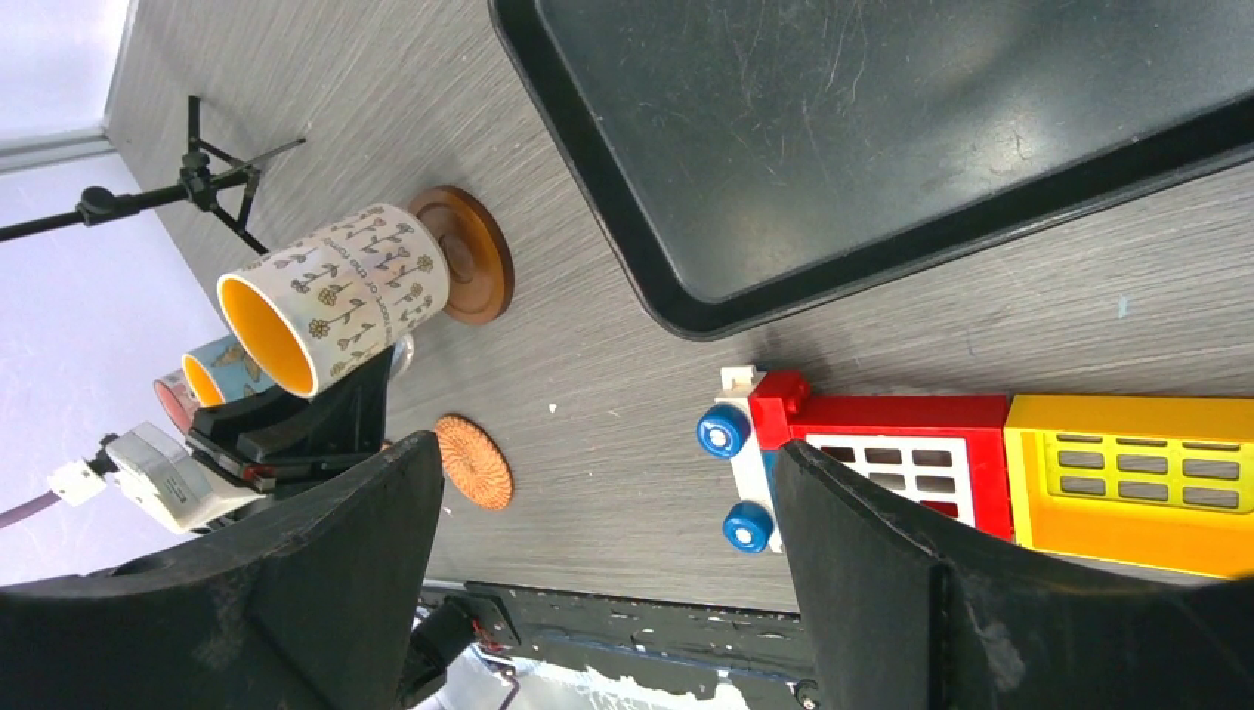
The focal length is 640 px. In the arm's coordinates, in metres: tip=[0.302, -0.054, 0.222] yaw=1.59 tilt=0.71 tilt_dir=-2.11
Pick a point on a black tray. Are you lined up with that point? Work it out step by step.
Black tray: pixel (817, 144)
Going straight down, the gripper lands at: (878, 220)
Gap right in the image ~ -0.034 m
Gap up in the image ~ 0.031 m
Image right, in the arm's axes = (cos(yaw), sin(yaw)) = (cos(1.59), sin(1.59)) = (-0.019, 1.000)
Image up, in the arm's axes = (-sin(yaw), cos(yaw)) = (-1.000, -0.019)
Move = gap right * image right + gap up * image up = -0.034 * (-0.019, 1.000) + 0.031 * (-1.000, -0.019) = (-0.030, -0.035) m
Target = tip + move = (0.302, -0.054) + (-0.030, -0.035) = (0.272, -0.089) m
Length of the move = sqrt((-0.030)**2 + (-0.035)**2) = 0.046 m
Lined up (within 0.02 m)? 0.046 >= 0.02, so no
